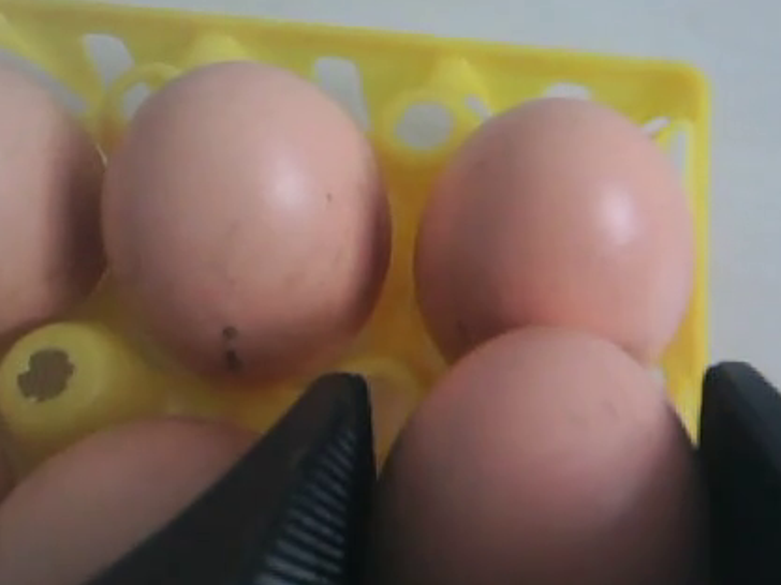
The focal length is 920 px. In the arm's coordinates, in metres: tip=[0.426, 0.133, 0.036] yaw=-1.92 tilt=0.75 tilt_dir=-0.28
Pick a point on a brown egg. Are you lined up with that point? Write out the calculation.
Brown egg: at (536, 516)
Where the gripper would land if it went straight down: (533, 439)
Offset right in the picture ≈ 0.002 m
Offset up in the picture ≈ -0.010 m
Picture right, in the arm's axes = (cos(yaw), sin(yaw)) = (cos(-1.92), sin(-1.92)) = (-0.342, -0.940)
Picture up, in the arm's axes = (-sin(yaw), cos(yaw)) = (0.940, -0.342)
Move = offset right × picture right + offset up × picture up = 0.002 × (-0.342, -0.940) + (-0.010) × (0.940, -0.342) = (-0.010, 0.002) m
Target = tip + move = (0.426, 0.133) + (-0.010, 0.002) = (0.416, 0.135) m
Distance to move = √((-0.010)² + 0.002²) = 0.010 m
Lined up (within 0.02 m)? 0.010 < 0.02, so yes
